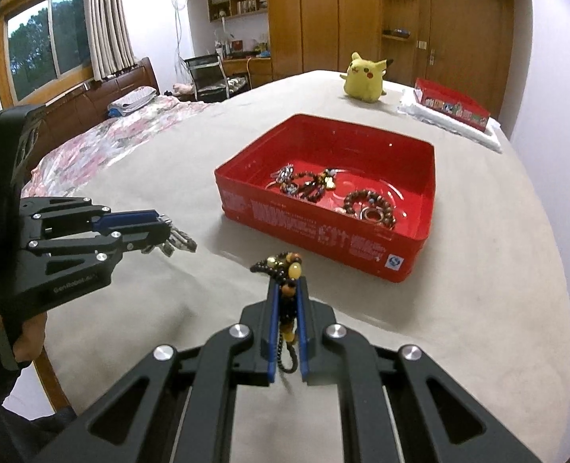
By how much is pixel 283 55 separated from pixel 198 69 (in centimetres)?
90.7

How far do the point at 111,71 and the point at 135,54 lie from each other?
1.325 feet

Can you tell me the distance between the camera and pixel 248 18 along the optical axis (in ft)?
7.37

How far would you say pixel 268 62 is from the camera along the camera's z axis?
2131 mm

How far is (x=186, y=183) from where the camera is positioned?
388 millimetres

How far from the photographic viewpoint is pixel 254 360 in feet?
0.22

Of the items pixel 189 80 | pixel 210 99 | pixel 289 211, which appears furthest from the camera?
pixel 189 80

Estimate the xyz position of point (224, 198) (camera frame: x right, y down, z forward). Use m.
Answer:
(-0.075, -0.041, 0.296)

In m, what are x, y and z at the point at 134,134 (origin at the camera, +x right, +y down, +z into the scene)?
(-1.168, -0.739, 1.519)

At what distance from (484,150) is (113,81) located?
9.613 feet

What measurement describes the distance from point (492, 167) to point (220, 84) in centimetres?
261.4

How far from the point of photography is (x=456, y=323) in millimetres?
195

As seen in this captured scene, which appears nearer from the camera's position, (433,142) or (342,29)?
(433,142)

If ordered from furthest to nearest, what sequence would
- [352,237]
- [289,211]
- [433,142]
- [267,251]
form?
[433,142] → [267,251] → [289,211] → [352,237]

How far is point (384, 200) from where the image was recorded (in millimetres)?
313

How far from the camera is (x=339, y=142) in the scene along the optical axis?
404 mm

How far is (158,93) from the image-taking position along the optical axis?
2.21m

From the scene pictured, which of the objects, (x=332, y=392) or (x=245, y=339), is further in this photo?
(x=332, y=392)

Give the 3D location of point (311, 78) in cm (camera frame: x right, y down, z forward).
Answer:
(11.8, -67.8, 93.0)

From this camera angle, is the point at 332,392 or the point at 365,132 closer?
the point at 332,392

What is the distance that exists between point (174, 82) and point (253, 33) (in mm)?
1234

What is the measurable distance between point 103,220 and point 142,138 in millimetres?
1711

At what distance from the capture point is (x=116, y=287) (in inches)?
9.59
